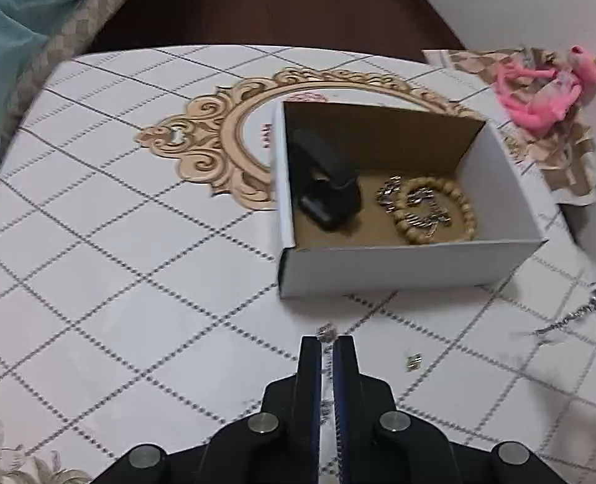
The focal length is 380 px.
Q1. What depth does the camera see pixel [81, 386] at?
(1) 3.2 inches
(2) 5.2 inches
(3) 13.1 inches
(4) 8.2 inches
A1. (4)

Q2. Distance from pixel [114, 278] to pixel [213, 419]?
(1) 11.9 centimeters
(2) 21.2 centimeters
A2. (1)

